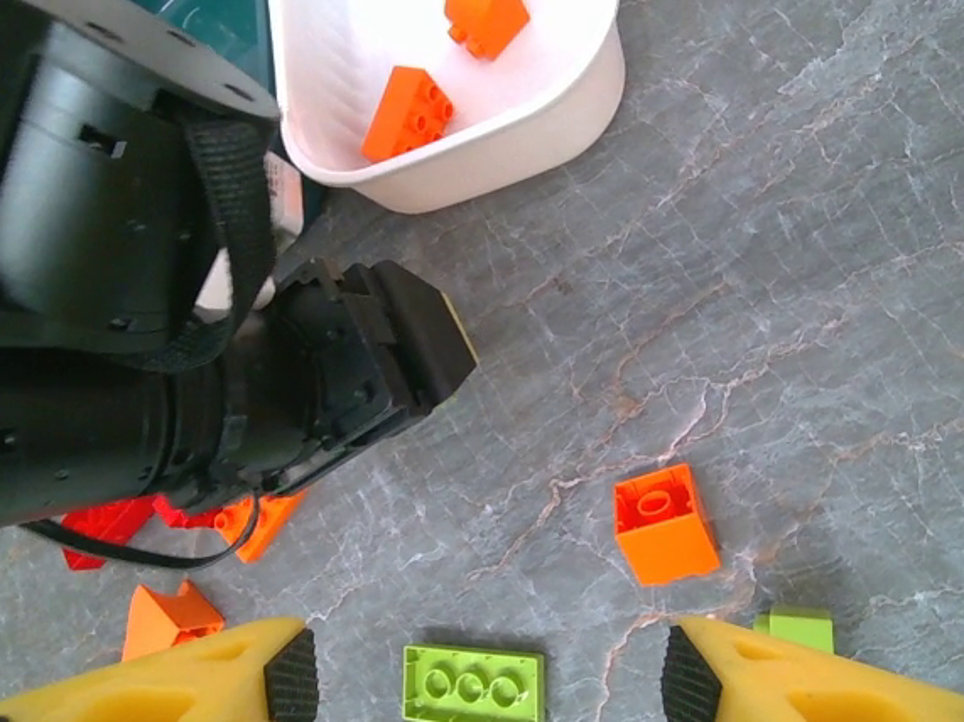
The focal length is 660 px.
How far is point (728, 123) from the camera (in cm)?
28.7
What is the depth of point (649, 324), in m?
0.287
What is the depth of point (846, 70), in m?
0.270
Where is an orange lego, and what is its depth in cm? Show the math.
Position in the image: (660, 530)
Opposite edges: (644, 477), (678, 579)
Apparent size = √((678 - 644)² + (579 - 477)²) = 108 px
Physical size ≈ 4.2 cm
Distance = focal length · physical size / apparent size = 660 · 4.2 / 108 = 25.7 cm
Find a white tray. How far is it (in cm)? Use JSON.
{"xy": [537, 105], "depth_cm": 25.1}
